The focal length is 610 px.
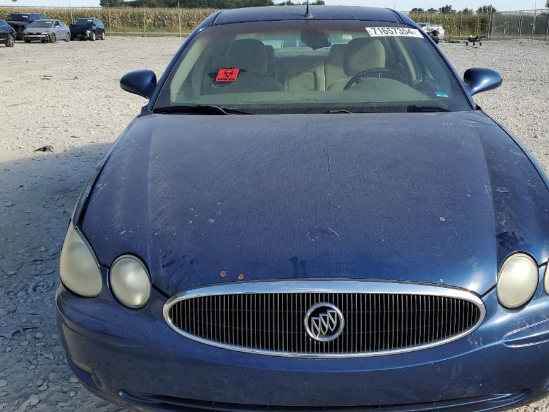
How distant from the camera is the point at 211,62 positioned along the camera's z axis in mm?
3494

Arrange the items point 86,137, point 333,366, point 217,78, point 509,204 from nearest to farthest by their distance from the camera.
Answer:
1. point 333,366
2. point 509,204
3. point 217,78
4. point 86,137

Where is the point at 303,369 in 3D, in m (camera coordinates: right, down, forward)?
(0.09, 0.49, 1.83)

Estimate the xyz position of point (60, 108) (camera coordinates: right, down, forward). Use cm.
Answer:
(-329, -151, 949)

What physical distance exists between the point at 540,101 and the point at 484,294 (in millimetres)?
9548

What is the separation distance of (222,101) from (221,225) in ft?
4.36

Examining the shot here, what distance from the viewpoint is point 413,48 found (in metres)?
3.57

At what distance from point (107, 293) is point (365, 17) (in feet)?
8.35

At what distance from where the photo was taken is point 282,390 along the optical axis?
185 centimetres

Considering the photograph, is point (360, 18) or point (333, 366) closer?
point (333, 366)

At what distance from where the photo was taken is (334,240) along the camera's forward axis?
77.0 inches

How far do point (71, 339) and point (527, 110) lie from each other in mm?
8824

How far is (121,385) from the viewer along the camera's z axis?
198cm

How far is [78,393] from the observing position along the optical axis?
101 inches

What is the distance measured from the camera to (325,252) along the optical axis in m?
1.91

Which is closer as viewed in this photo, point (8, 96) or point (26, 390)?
point (26, 390)

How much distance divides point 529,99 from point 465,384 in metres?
9.76

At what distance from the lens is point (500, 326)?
1870mm

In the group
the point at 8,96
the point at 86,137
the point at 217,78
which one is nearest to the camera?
the point at 217,78

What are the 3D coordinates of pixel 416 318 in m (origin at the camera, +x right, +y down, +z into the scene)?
(0.43, 0.34, 1.85)

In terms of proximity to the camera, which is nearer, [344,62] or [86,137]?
[344,62]

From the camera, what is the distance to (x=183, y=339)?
189cm

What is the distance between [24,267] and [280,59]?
2.00 meters
